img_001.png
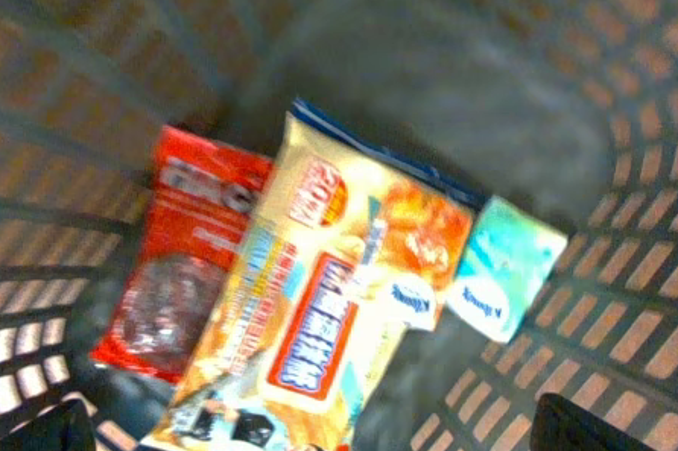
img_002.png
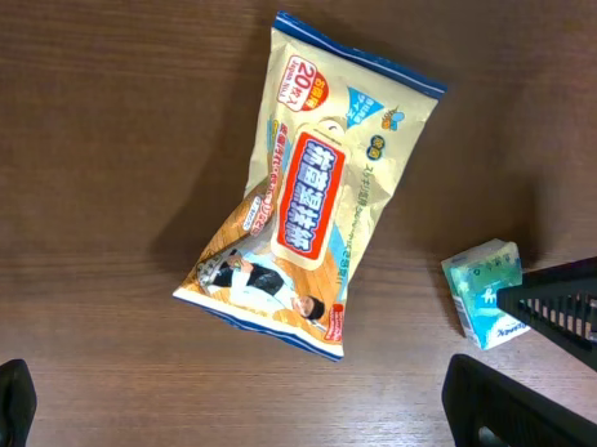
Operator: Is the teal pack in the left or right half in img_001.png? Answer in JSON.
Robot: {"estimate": "right"}
